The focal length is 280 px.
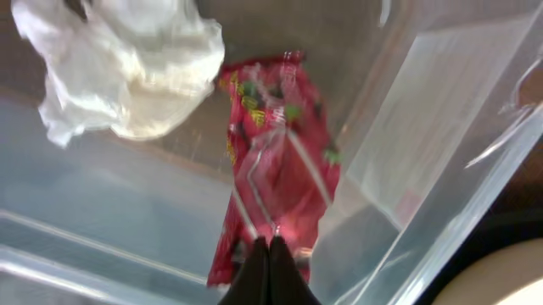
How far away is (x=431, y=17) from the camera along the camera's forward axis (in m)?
0.165

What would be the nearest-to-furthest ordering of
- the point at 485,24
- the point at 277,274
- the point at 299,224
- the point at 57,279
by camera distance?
the point at 277,274 < the point at 299,224 < the point at 485,24 < the point at 57,279

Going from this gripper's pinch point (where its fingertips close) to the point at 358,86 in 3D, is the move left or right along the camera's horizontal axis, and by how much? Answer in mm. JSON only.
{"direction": "right", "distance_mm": 55}

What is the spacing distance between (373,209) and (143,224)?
0.534 feet

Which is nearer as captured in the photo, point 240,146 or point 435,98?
point 240,146

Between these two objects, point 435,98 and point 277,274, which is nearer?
point 277,274

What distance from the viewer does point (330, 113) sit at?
17.7cm

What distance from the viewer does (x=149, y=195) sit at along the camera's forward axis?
188 mm

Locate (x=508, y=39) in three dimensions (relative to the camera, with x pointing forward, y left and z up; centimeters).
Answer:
(16.9, -14.6, 7.1)

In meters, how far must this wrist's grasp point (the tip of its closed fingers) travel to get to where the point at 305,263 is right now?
0.024

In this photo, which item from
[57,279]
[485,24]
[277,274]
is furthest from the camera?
[57,279]

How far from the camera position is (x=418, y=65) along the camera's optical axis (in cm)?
17.2

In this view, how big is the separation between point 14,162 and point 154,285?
0.127 m

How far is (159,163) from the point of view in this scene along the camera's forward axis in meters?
0.183

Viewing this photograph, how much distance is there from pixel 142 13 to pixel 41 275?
20.2cm

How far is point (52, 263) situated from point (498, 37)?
337mm

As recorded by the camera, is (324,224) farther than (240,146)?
Yes

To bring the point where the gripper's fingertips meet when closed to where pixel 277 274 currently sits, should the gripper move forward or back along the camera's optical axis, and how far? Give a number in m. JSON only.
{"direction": "back", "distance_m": 0.029}

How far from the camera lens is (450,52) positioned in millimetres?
170

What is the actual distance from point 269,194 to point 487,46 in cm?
16.9

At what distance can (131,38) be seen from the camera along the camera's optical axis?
0.135 meters

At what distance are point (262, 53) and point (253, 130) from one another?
0.209 feet

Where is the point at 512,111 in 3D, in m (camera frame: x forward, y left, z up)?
(0.180, -0.158, 0.028)

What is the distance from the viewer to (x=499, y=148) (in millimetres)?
186

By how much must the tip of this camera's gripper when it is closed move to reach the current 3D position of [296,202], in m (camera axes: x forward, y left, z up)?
(0.017, -0.011, 0.014)

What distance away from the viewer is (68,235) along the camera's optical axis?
0.194 meters

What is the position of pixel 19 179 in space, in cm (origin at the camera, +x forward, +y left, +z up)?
(18.4, 17.0, -1.7)
